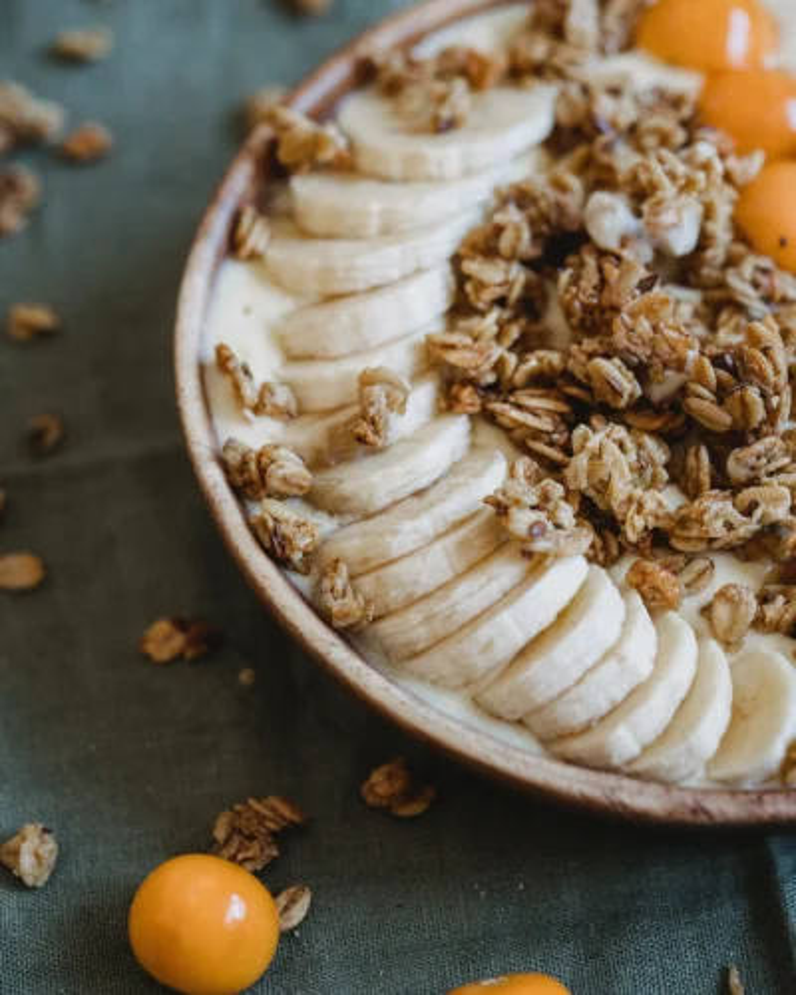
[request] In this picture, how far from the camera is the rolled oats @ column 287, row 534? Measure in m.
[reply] 0.253
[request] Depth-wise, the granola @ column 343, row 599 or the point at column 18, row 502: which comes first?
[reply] granola @ column 343, row 599
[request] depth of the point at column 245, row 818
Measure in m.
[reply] 0.268
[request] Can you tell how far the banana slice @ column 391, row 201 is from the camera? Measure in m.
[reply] 0.275
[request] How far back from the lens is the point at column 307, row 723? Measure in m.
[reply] 0.279
